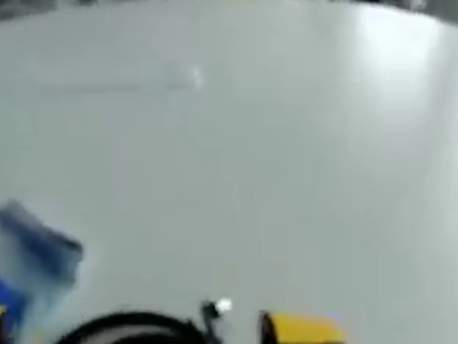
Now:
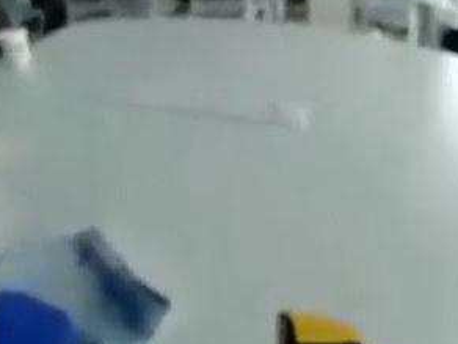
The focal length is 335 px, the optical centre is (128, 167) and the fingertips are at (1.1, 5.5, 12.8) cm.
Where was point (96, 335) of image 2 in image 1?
[26, 289]
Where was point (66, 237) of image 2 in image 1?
out of view
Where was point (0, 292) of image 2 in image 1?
out of view
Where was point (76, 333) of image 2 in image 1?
[9, 292]
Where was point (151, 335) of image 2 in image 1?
[73, 277]
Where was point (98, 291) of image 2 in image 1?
[21, 251]
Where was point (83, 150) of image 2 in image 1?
out of view
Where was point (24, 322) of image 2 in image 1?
out of view
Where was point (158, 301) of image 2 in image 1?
[73, 247]
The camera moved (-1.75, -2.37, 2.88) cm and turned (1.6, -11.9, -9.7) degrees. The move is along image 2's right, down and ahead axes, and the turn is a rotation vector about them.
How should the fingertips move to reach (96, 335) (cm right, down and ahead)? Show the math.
In image 1: (26, 289)
Lens distortion: too large to triangulate
Depth by eye ≈ 18.0 cm
Right of the camera ≈ -1.9 cm
Down from the camera ≈ 10.0 cm
From the fingertips = (right, down, depth) - fingertips = (-1.9, 10.0, 18.0) - (1.1, 5.5, 12.8) = (-3.0, 4.5, 5.2) cm
Would the fingertips close on that exact spot? no
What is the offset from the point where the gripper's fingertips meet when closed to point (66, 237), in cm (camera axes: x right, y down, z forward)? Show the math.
In image 1: out of view, so can't triangulate
Depth by eye ≈ 24.2 cm
Right of the camera ≈ -4.6 cm
Down from the camera ≈ 5.2 cm
From the fingertips = (right, down, depth) - fingertips = (-4.6, 5.2, 24.2) - (1.1, 5.5, 12.8) = (-5.7, -0.3, 11.4) cm
Would the fingertips close on that exact spot? no
